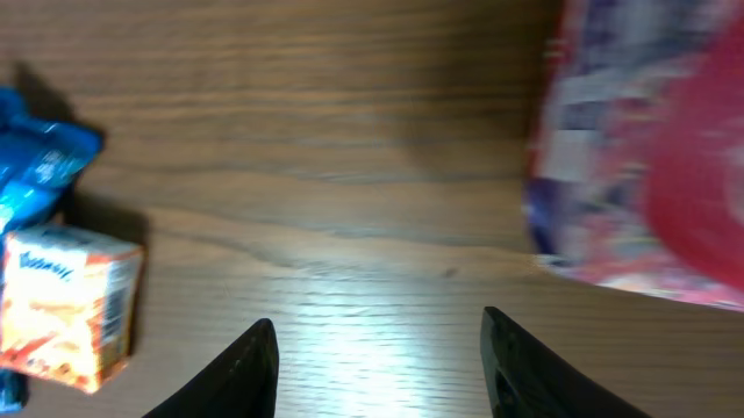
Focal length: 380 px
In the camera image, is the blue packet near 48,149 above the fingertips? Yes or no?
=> Yes
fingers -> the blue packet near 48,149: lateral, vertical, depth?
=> 154 millimeters to the left, 22 millimeters up, 101 millimeters forward
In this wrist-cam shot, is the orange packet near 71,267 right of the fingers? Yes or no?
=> No
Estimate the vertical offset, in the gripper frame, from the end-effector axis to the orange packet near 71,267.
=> 24 millimeters down
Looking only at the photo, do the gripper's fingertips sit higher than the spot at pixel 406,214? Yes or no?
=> No
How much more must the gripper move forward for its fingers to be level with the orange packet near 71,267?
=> 69 millimeters
